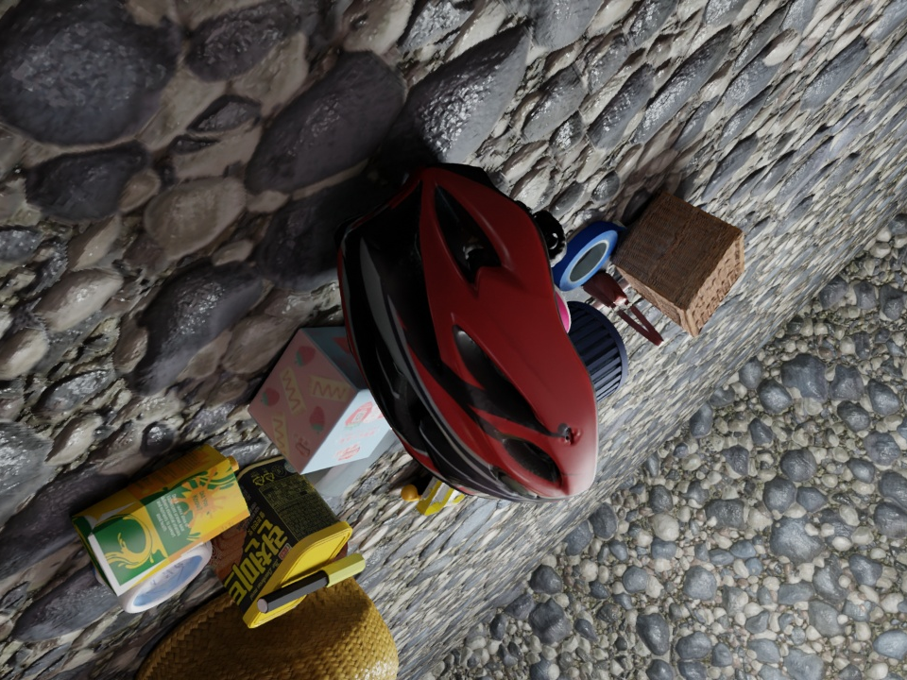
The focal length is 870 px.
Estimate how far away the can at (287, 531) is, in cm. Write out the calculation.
Endpoints: (240, 470), (308, 594)
Actual size ≈ 13.6 cm
Size in the image = sqrt((308 - 240)^2 + (594 - 470)^2) = 141 px
Depth = focal length * actual size / size in the image = 870 * 13.6 / 141 = 83.9 cm
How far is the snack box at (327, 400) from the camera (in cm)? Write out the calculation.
Endpoints: (297, 331), (356, 460)
Actual size ≈ 11.9 cm
Size in the image = sqrt((356 - 297)^2 + (460 - 331)^2) = 142 px
Depth = focal length * actual size / size in the image = 870 * 11.9 / 142 = 72.9 cm
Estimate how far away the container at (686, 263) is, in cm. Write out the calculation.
Endpoints: (629, 226), (726, 295)
Actual size ≈ 14.9 cm
Size in the image = sqrt((726 - 629)^2 + (295 - 226)^2) = 119 px
Depth = focal length * actual size / size in the image = 870 * 14.9 / 119 = 108.9 cm
